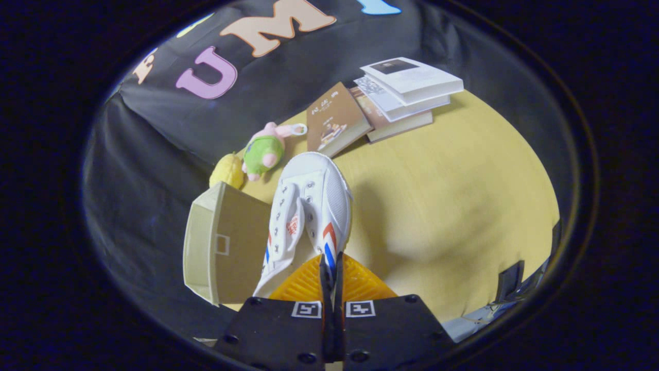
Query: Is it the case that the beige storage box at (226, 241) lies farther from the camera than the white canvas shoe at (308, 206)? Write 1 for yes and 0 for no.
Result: 1
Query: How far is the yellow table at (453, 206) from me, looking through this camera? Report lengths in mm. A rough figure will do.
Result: Estimated at 233 mm.
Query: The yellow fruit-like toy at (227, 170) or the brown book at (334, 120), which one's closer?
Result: That would be the brown book.
